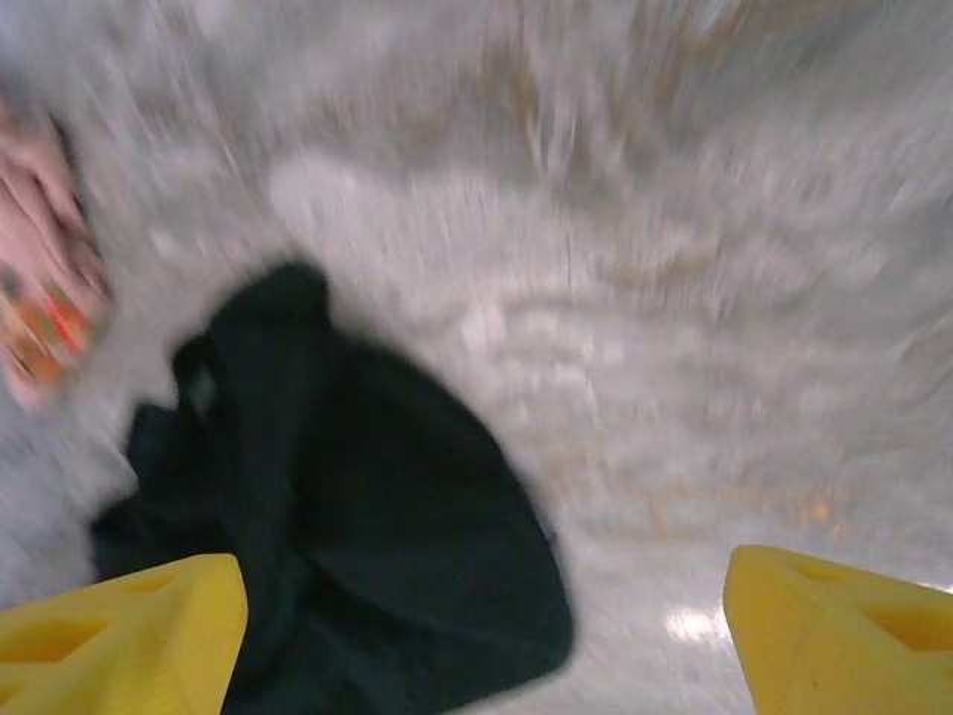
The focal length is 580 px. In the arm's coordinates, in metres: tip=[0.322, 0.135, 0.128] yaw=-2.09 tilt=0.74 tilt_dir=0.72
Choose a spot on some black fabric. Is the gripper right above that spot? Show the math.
Black fabric: at (375, 517)
Where the gripper would land: (725, 411)
Offset right in the picture ~ -0.124 m
Offset up in the picture ~ -0.061 m
Picture right, in the arm's axes = (cos(yaw), sin(yaw)) = (cos(-2.09), sin(-2.09)) = (-0.496, -0.868)
Picture up, in the arm's axes = (-sin(yaw), cos(yaw)) = (0.868, -0.496)
Move = offset right * picture right + offset up * picture up = -0.124 * (-0.496, -0.868) + (-0.061) * (0.868, -0.496) = (0.009, 0.138) m
Target = tip + move = (0.322, 0.135) + (0.009, 0.138) = (0.331, 0.273) m
Length of the move = sqrt(0.009**2 + 0.138**2) = 0.138 m
Lined up (within 0.02 m)? 0.138 >= 0.02, so no
